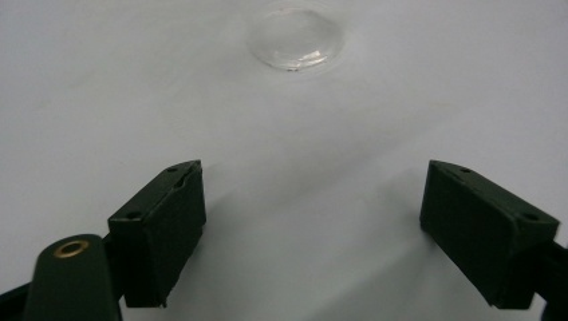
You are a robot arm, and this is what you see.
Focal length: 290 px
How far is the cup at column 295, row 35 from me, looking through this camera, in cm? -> 15.5 cm.
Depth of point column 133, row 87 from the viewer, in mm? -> About 139 mm from the camera.
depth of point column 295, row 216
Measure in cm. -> Roughly 10.7 cm.
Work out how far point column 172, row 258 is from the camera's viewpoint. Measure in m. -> Roughly 0.071 m.
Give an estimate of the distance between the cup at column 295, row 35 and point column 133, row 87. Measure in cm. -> Around 8.6 cm, point to point.
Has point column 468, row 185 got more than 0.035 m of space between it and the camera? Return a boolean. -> true
